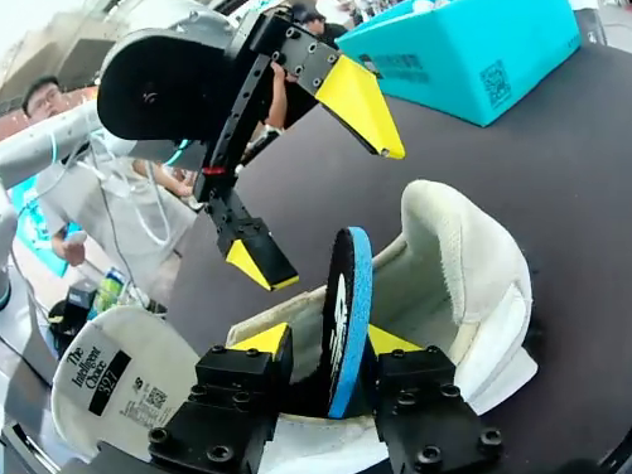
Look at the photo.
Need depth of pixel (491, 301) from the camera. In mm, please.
68 millimeters

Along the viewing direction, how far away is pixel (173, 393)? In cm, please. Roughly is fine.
10 centimeters

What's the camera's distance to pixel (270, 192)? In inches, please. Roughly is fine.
20 inches

